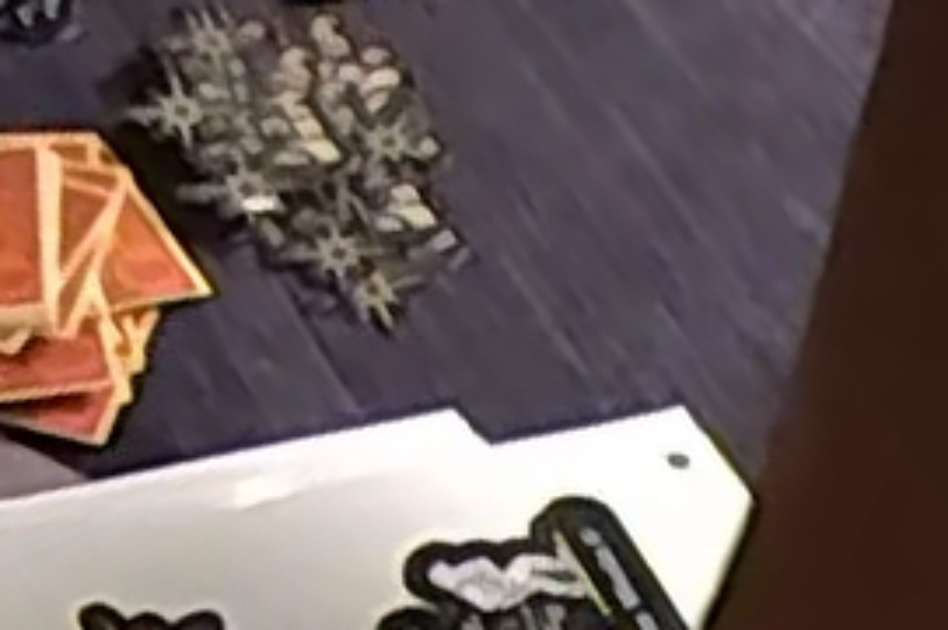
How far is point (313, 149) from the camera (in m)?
0.522
